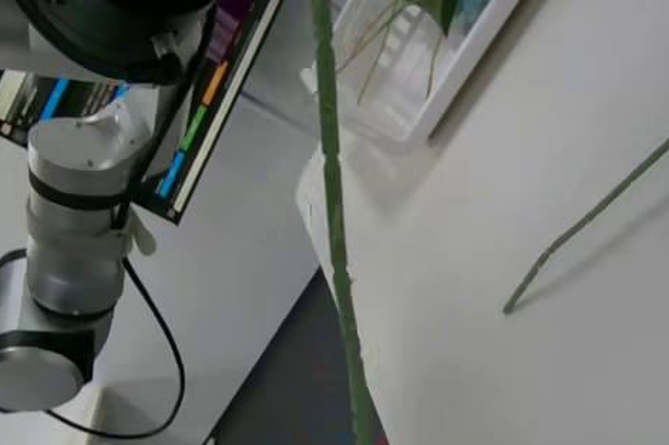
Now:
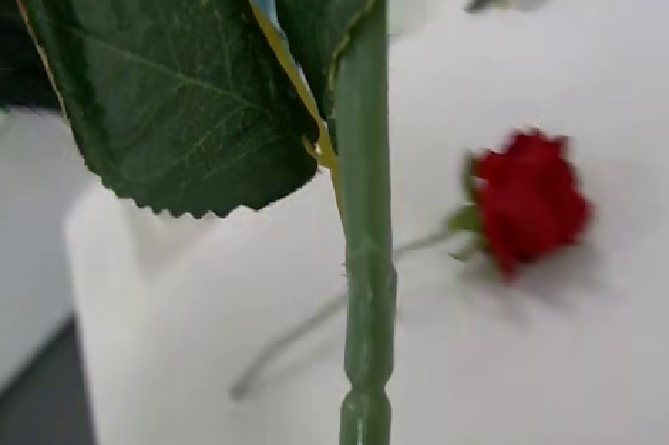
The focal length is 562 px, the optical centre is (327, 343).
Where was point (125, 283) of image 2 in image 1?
[366, 230]
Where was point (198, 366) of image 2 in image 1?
[459, 291]
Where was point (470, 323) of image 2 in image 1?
out of view
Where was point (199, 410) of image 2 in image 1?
[469, 333]
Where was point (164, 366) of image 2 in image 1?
[421, 298]
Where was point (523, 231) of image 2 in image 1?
out of view
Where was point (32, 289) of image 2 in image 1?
[269, 271]
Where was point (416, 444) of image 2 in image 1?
out of view
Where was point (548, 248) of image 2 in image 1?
out of view
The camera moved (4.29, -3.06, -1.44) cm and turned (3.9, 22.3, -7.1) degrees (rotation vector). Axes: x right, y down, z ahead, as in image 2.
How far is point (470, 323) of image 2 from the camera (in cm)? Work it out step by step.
Match in image 1: out of view, so can't triangulate
Estimated depth: about 36.2 cm
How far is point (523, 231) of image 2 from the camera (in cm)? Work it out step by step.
Match in image 1: out of view, so can't triangulate
Estimated depth: about 32.2 cm
